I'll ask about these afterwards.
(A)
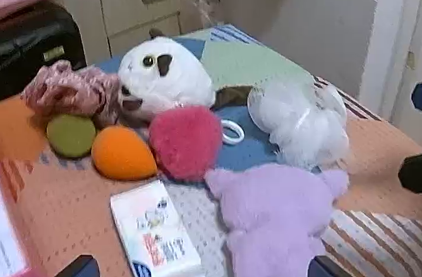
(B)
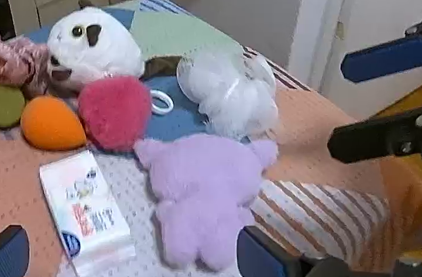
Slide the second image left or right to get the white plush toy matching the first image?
right
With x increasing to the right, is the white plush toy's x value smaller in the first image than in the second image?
no
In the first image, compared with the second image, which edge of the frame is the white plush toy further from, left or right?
left
